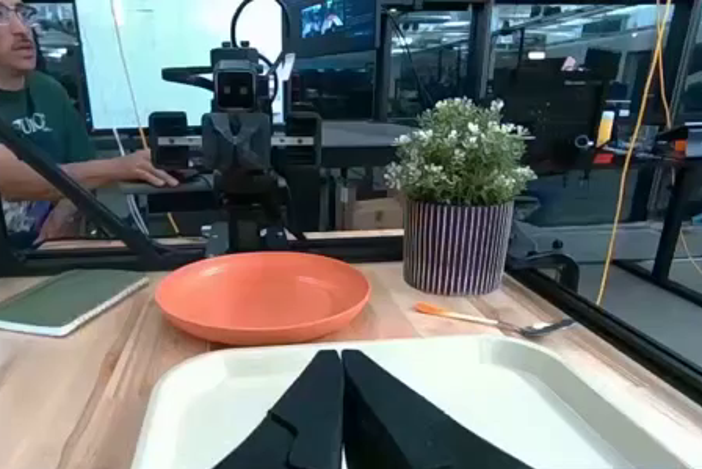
how wide would u say the plant pot is
A rough figure will do. -> Roughly 13 cm.
Is it the tray or the plant pot that's closer to the camera? -> The nearer one is the tray.
